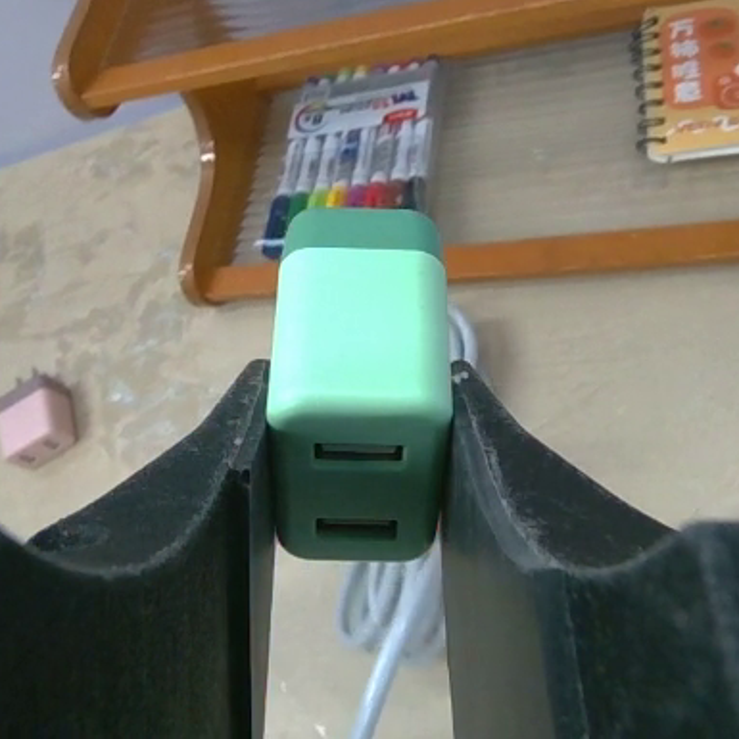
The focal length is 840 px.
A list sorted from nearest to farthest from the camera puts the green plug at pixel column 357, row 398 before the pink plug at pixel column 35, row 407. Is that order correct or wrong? correct
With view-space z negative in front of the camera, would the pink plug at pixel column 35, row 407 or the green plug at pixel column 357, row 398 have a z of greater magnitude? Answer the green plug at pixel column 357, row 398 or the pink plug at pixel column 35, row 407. the pink plug
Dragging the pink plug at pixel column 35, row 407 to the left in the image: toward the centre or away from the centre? away from the centre
